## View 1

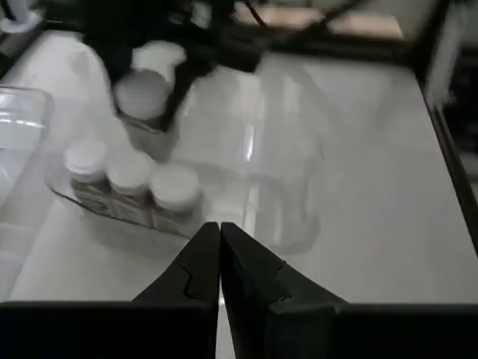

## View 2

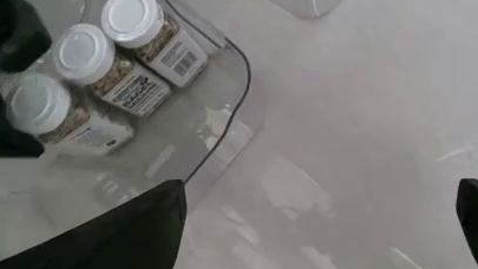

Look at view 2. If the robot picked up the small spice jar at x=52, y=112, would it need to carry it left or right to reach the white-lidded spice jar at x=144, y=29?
Right.
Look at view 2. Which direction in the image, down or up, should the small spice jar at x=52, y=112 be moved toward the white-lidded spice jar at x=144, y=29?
Up.
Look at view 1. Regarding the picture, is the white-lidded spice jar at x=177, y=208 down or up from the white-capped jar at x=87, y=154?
Down.
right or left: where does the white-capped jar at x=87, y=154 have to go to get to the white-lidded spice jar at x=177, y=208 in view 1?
Right.
